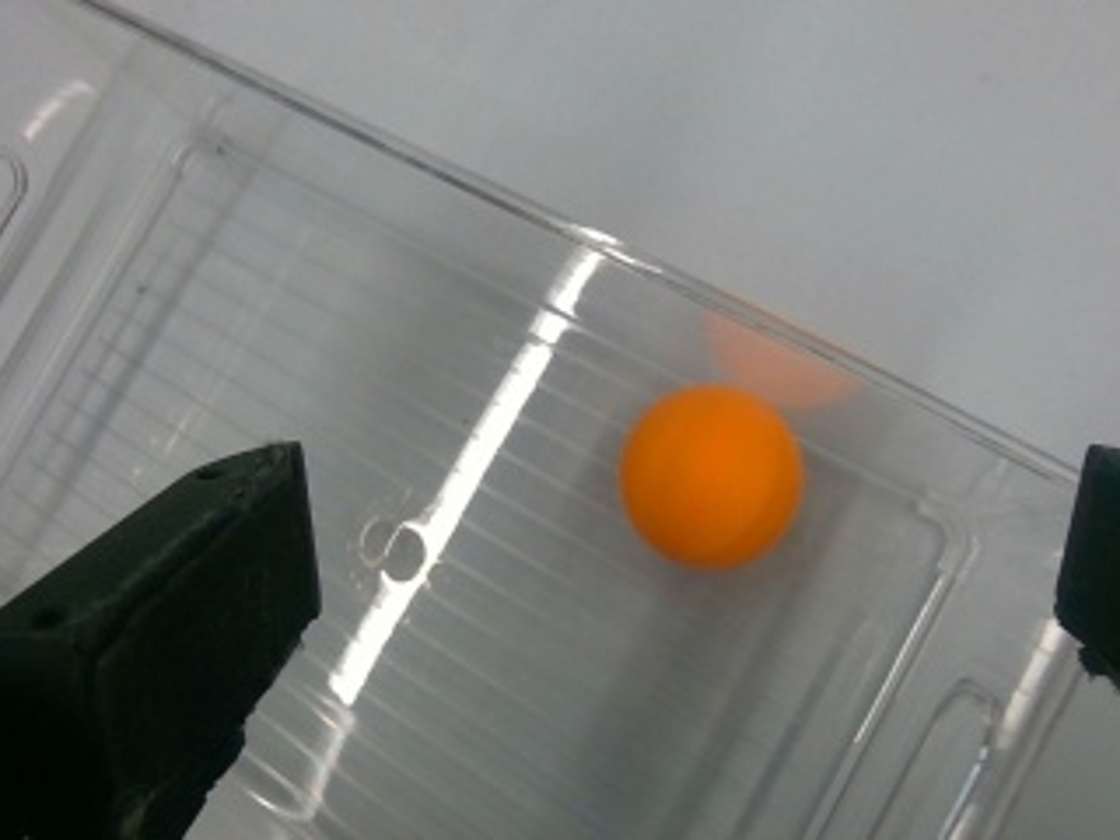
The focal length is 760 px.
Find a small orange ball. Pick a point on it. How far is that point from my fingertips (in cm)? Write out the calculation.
Where the fingertips would meet: at (688, 463), depth ≈ 11.2 cm
Small orange ball: at (708, 463), depth ≈ 14.9 cm
Forward = object depth - fingertip depth = 14.9 - 11.2 = 3.7 cm
Right of the fingertips ≈ 0.8 cm
Down from the fingertips ≈ 0.2 cm
Straight-line distance = √(forward² + right² + down²) = √(3.7² + 0.8² + 0.2²) = 3.8 cm
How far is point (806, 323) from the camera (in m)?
0.192
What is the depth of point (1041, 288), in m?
0.183
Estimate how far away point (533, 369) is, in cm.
20.2
